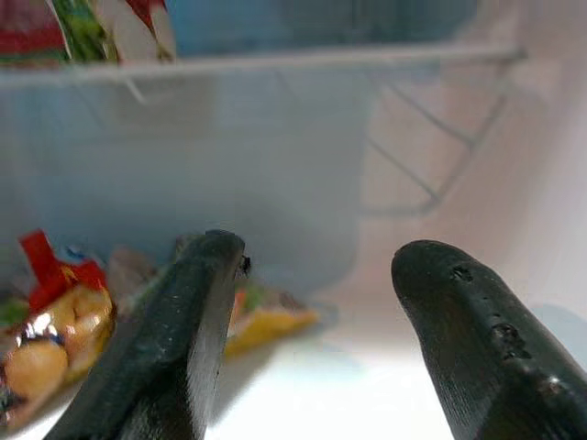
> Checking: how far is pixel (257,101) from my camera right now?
Close to 28.4 cm.
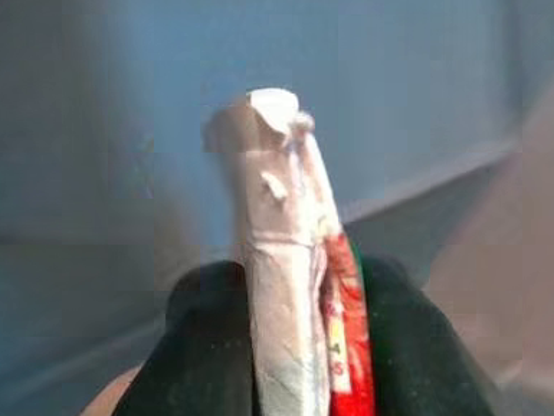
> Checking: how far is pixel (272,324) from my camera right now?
Close to 6.4 cm.
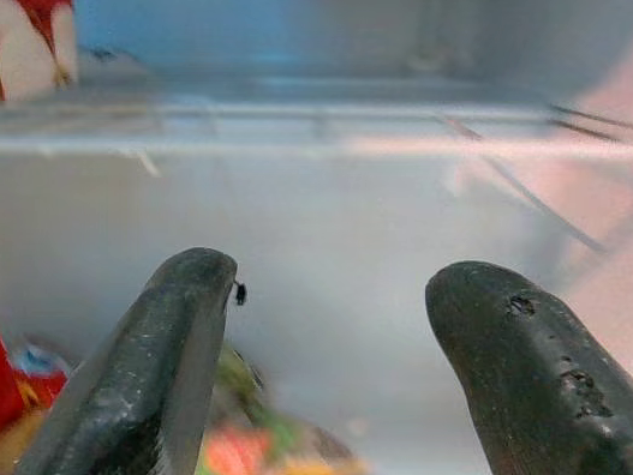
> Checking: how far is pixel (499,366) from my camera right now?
Close to 7.6 cm.
